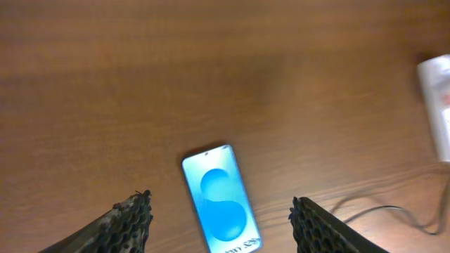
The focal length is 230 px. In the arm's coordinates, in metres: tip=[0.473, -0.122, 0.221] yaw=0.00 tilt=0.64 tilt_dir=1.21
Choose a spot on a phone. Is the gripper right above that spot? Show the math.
Phone: at (209, 167)
Where the gripper would land: (182, 173)
Error right in the image ≈ 0.037 m
Error up in the image ≈ 0.008 m
Image right, in the arm's axes = (cos(yaw), sin(yaw)) = (cos(0.00), sin(0.00)) = (1.000, 0.000)
Image up, in the arm's axes = (-sin(yaw), cos(yaw)) = (0.000, 1.000)
Move = error right * image right + error up * image up = 0.037 * (1.000, 0.000) + 0.008 * (0.000, 1.000) = (0.037, 0.008) m
New position = tip + move = (0.473, -0.122) + (0.037, 0.008) = (0.510, -0.114) m
Length of the move = sqrt(0.037^2 + 0.008^2) = 0.038 m
Lined up (within 0.02 m)? 0.038 >= 0.02, so no
